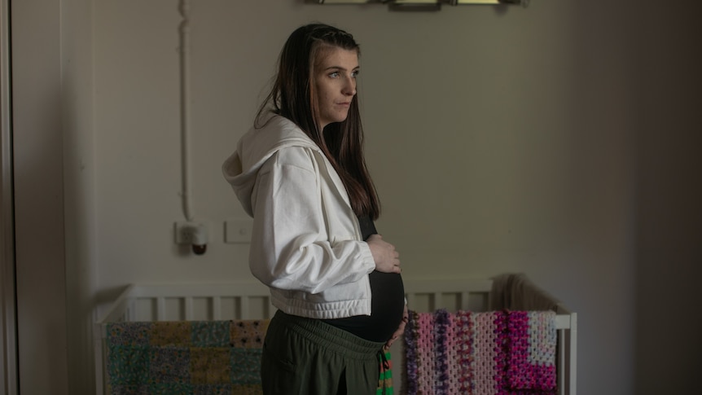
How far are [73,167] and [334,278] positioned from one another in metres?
1.33

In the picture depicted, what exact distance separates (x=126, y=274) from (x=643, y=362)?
1834 mm

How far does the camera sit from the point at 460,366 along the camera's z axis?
6.49ft

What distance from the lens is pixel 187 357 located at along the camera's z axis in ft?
6.38

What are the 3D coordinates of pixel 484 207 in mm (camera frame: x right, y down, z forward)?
(466, 34, 2469)

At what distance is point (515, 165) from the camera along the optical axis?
2453mm

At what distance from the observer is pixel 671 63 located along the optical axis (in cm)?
242

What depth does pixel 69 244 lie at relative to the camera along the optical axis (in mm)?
2186

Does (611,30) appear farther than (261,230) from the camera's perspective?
Yes

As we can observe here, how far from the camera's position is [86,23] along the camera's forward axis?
7.58 ft

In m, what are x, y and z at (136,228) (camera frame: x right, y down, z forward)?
(-0.74, 0.11, 2.44)

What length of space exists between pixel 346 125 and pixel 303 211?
0.33 metres

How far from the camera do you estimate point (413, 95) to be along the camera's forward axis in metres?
2.42

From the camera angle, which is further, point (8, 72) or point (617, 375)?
point (617, 375)

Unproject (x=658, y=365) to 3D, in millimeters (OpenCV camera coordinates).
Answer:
(1085, 592, 2508)

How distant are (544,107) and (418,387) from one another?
107cm

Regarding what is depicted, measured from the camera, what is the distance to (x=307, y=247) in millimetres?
1217

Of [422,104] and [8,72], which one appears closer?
[8,72]

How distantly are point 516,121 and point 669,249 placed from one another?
0.70 meters

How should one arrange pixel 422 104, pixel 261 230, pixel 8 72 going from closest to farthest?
pixel 261 230 → pixel 8 72 → pixel 422 104

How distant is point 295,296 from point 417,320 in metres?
0.69

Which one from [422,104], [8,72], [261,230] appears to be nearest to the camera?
[261,230]

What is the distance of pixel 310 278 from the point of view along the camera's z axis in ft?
3.96
